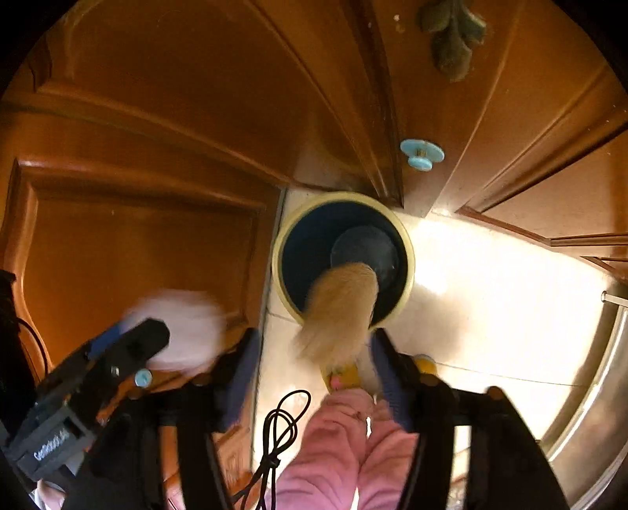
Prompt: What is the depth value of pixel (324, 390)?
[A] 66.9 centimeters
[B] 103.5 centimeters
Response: [A] 66.9 centimeters

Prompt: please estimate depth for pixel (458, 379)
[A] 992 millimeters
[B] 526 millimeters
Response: [B] 526 millimeters

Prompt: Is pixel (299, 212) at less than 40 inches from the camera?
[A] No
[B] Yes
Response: [B] Yes

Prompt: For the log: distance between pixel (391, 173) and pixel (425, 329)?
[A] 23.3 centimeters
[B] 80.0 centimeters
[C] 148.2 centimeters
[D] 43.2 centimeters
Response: [D] 43.2 centimeters

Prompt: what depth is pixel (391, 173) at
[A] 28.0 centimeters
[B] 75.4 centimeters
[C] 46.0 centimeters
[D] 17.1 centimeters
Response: [A] 28.0 centimeters

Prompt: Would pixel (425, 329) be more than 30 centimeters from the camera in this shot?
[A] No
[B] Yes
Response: [B] Yes

